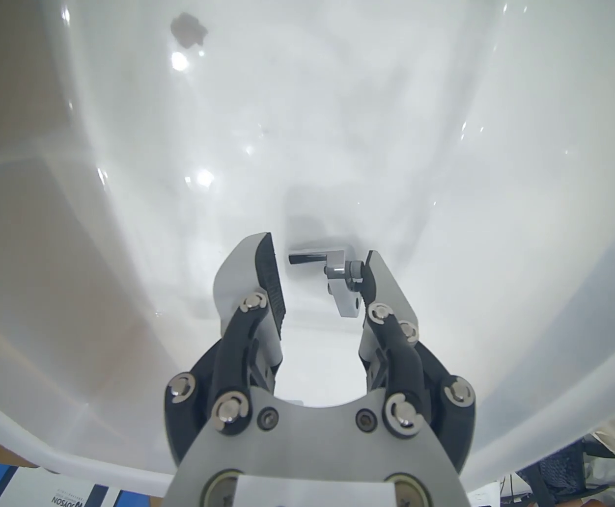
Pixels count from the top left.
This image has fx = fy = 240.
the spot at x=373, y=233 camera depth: 5 in
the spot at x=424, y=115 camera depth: 4 in
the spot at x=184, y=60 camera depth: 4 in
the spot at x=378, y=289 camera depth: 4 in
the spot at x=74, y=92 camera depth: 4 in
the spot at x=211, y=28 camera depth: 3 in
